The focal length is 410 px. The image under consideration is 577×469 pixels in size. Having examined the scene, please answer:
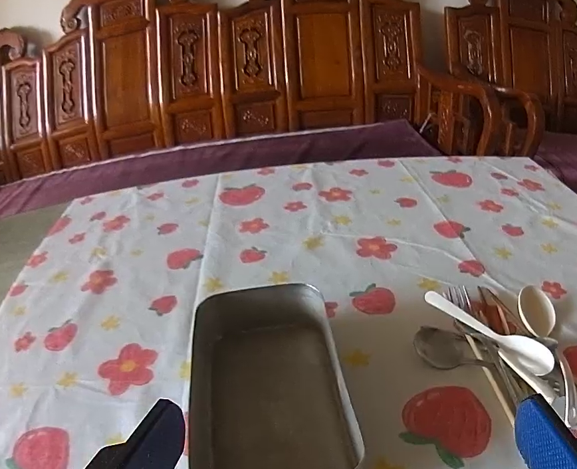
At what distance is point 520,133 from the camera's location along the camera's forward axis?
0.979m

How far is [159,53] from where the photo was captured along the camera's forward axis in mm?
1304

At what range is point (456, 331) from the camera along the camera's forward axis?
1.279 ft

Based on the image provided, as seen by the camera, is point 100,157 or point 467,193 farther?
point 100,157

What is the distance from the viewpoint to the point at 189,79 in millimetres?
1339

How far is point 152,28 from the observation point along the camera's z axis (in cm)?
127.4

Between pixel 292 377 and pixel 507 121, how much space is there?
3.227 ft

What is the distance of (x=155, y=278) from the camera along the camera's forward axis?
0.525 meters

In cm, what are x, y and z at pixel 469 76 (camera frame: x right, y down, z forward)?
(59.0, -55.7, 122.3)

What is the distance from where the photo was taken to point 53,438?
0.315 metres

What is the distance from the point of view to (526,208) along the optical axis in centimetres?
60.9

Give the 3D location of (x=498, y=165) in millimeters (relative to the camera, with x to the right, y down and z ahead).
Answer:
(435, -158, 775)

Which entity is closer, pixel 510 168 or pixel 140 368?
pixel 140 368

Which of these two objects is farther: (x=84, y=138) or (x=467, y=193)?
(x=84, y=138)

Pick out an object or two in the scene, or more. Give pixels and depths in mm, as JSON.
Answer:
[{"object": "empty rectangular grey metal tin", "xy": [270, 399], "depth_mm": 343}]

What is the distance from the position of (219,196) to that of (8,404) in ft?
1.567

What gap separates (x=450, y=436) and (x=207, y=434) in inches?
8.10

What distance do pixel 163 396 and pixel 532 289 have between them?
0.404m
